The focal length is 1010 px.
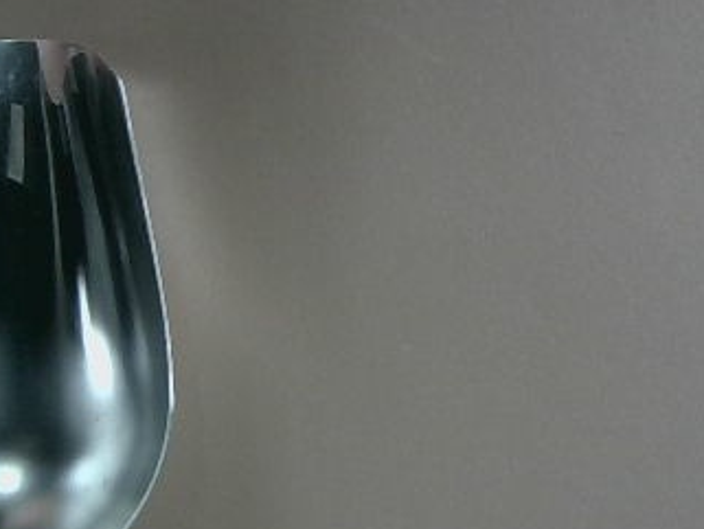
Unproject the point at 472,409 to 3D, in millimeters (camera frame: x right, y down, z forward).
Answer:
(35, 42, 298)

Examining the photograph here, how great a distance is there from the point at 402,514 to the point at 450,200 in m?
0.094

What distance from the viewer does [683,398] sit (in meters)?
0.295

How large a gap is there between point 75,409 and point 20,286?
0.036 metres

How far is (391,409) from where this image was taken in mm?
299

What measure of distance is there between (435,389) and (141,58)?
0.419ft

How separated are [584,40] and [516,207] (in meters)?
0.051

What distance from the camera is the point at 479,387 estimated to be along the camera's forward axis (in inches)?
11.70

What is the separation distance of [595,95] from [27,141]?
0.519ft

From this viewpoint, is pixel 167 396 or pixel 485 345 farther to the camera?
pixel 485 345

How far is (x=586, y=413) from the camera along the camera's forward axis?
297mm

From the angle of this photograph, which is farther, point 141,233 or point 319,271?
point 319,271

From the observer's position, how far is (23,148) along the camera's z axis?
27.7cm

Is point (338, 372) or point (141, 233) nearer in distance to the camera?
point (141, 233)

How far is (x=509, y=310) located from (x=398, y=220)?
0.137 ft

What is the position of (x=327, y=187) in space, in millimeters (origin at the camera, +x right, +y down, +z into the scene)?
(-7, -22, 292)

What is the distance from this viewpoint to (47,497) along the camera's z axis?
27.7 cm

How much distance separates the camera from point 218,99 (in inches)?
11.43

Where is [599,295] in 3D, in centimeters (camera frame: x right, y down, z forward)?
(7.2, 0.9, 29.2)

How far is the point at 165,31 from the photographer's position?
0.289 metres

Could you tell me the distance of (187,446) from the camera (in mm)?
303
